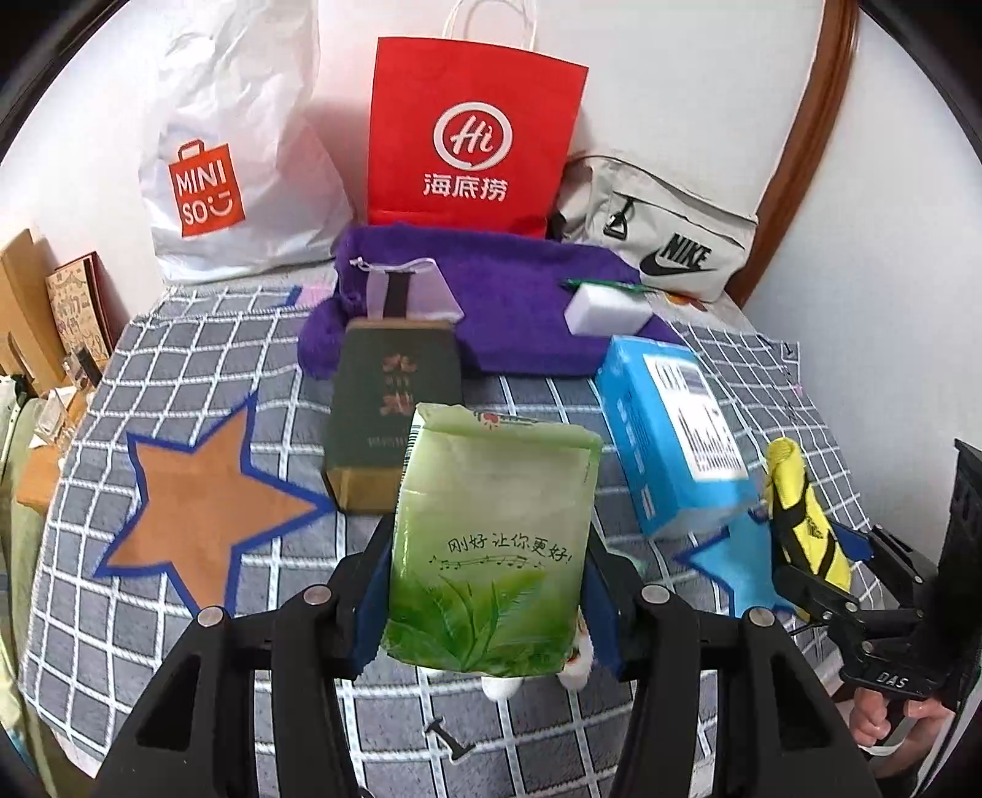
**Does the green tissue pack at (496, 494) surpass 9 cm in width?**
no

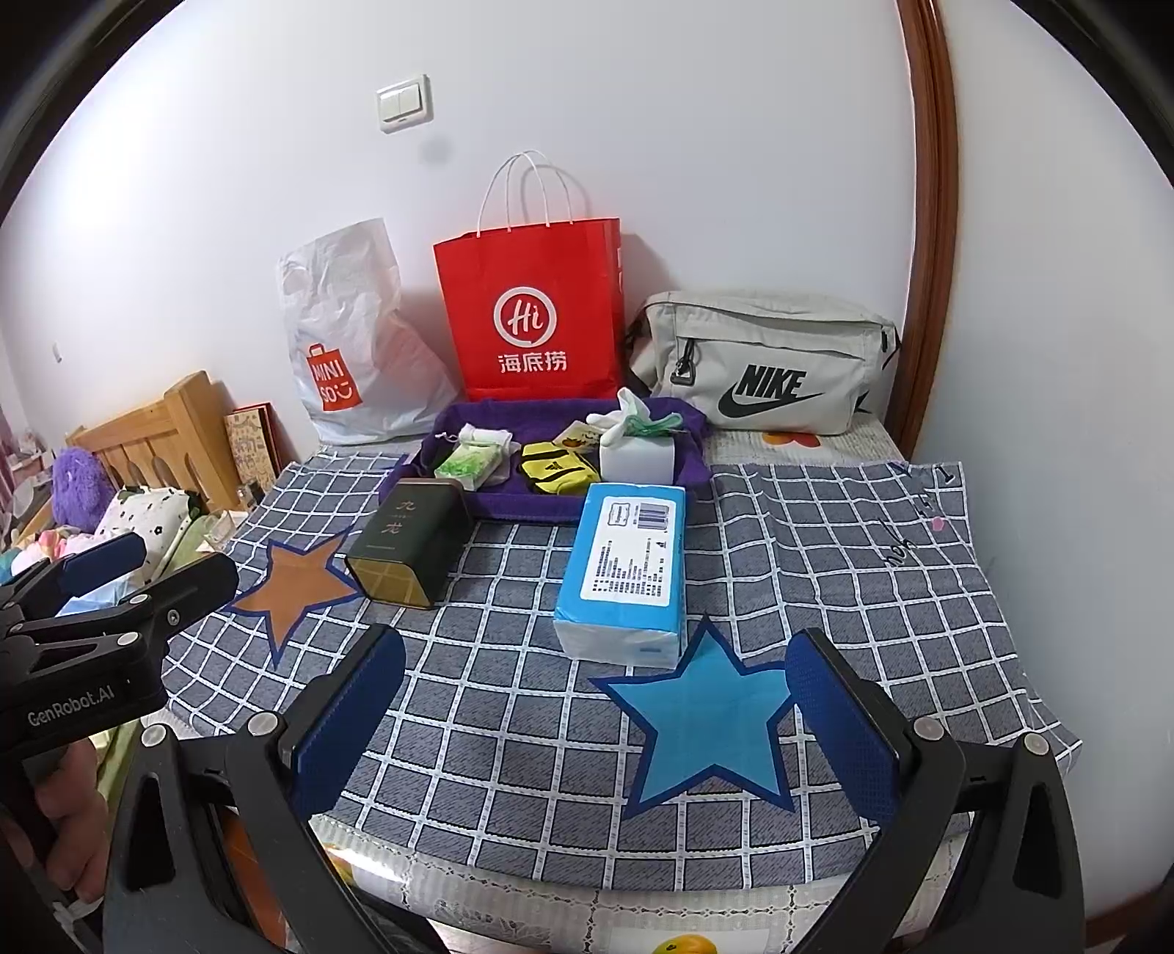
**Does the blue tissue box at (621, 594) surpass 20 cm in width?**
no

